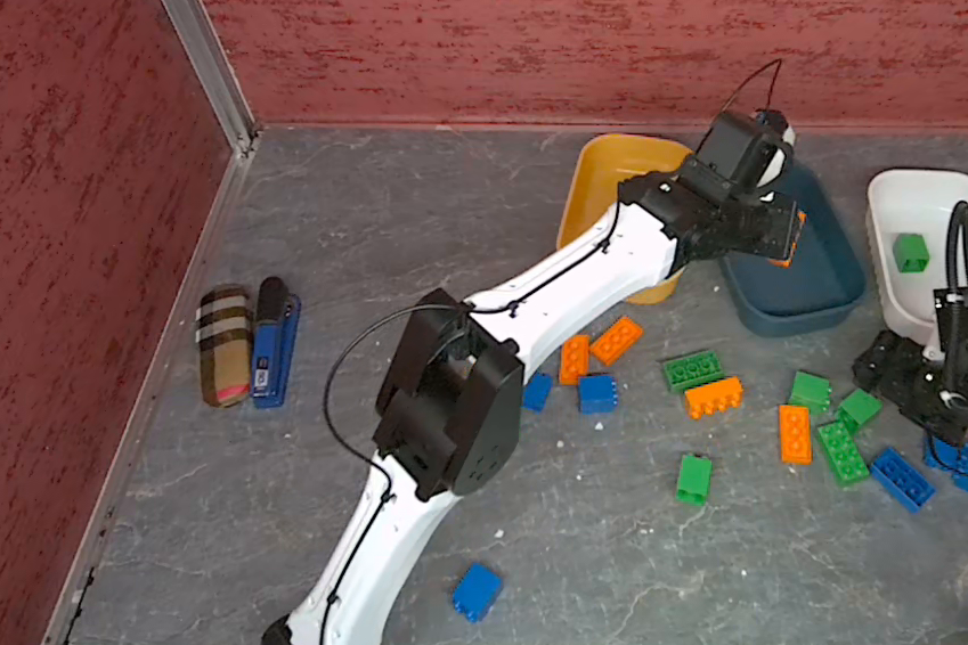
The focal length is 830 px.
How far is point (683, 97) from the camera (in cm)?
123.3
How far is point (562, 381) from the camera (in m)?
0.97
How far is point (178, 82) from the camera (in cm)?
111.3
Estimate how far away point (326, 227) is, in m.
1.12
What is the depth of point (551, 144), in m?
1.23
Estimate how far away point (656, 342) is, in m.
1.02
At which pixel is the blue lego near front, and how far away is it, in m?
(476, 588), 0.831 m
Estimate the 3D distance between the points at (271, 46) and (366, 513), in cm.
76.8
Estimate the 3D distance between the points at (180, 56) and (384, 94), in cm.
27.3
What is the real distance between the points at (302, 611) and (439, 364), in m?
0.23
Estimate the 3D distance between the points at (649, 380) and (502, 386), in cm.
46.0
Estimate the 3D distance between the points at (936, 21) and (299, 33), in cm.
87.3
